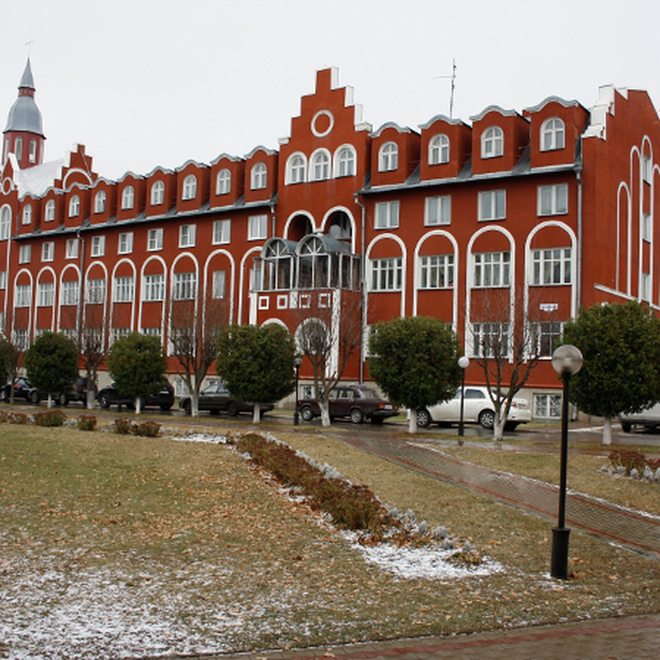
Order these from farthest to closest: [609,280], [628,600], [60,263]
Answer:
[60,263]
[609,280]
[628,600]

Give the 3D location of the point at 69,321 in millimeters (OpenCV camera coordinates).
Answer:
(-17669, -578, 53406)

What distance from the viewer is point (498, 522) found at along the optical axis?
433 inches

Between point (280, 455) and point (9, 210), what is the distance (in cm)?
5315

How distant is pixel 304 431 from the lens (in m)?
26.5

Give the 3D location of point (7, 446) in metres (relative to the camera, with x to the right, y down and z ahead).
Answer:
(-7.01, 2.53, 17.09)

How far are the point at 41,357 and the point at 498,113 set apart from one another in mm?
25156

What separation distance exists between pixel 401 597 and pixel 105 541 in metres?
3.82

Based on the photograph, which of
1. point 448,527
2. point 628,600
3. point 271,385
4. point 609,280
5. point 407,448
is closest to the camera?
point 628,600

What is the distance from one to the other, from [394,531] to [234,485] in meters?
4.18

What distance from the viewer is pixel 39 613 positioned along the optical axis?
6691 mm

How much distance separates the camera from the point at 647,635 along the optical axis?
6.65 m

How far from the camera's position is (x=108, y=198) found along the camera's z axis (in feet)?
179

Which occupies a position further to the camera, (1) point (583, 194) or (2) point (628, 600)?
(1) point (583, 194)

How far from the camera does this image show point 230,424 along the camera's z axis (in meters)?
29.1

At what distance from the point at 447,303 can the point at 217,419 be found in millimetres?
13291

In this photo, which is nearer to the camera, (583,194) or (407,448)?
(407,448)

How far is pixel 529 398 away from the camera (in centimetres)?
3528

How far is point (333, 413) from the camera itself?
3244 cm

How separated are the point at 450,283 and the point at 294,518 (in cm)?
2882

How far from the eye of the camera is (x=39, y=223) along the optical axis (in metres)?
59.4

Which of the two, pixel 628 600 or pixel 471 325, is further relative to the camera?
pixel 471 325

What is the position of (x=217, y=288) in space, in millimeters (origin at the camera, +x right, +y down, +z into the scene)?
(-6497, -2399, 45469)
